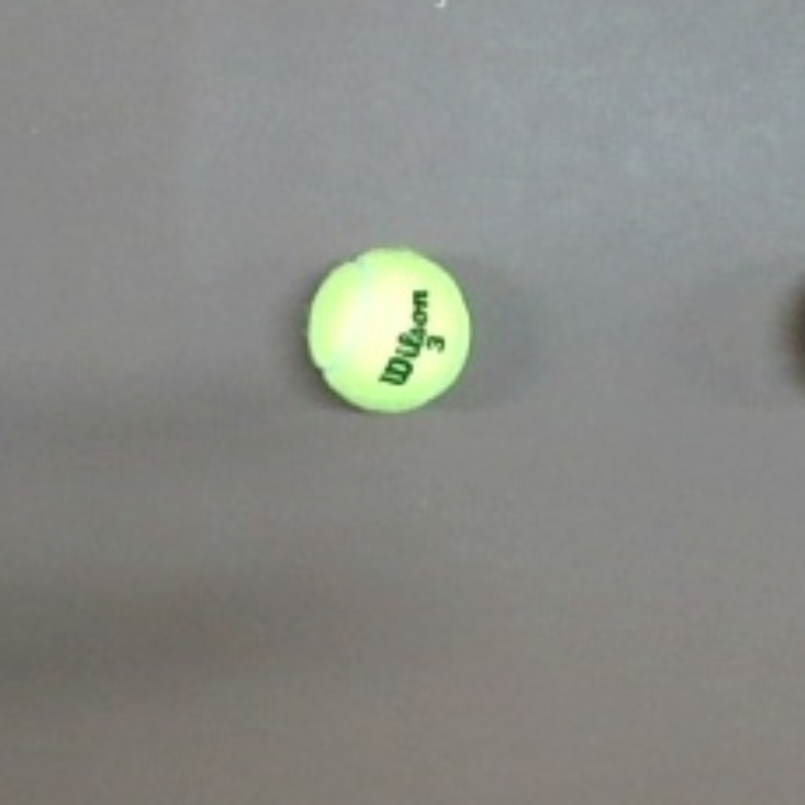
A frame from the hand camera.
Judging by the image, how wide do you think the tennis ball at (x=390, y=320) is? 65 mm.
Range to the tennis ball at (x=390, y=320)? 535 mm.
